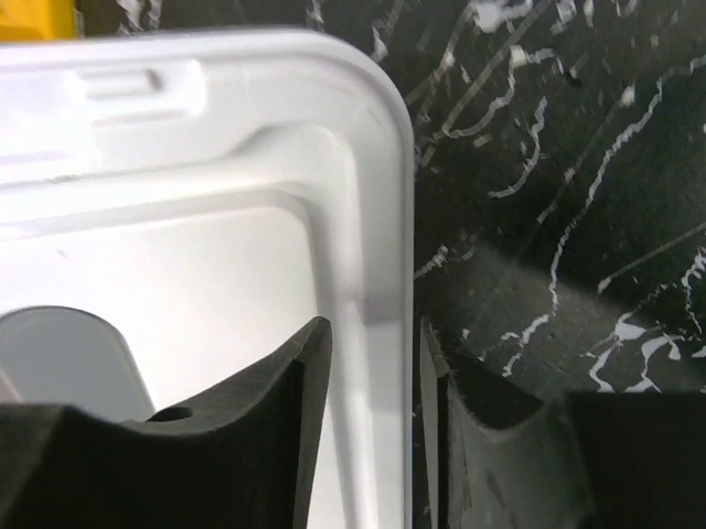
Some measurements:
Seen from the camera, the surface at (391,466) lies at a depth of 20.0 cm.
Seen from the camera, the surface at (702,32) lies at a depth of 13.1 cm.
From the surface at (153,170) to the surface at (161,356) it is 6.6 cm.
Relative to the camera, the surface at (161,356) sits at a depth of 16.9 cm.
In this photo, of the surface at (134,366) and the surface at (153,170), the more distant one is the surface at (134,366).
